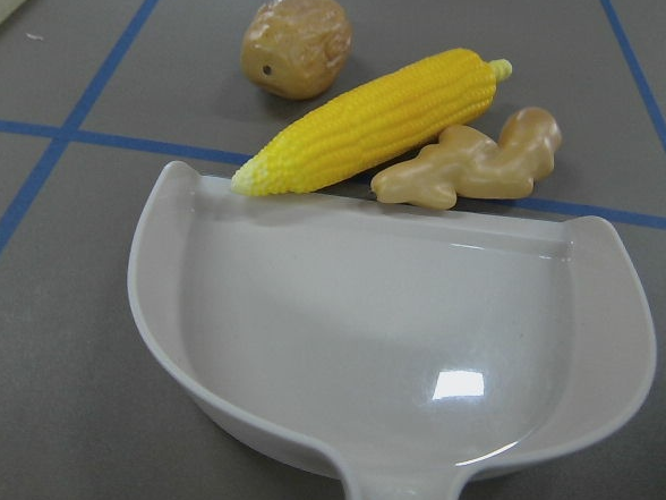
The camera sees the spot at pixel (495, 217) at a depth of 30.3cm.
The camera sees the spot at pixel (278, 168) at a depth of 27.4cm.
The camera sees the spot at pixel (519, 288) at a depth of 27.9cm.
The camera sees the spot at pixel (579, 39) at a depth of 44.2cm.
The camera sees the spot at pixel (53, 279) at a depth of 25.7cm.
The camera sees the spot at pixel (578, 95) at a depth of 39.2cm.
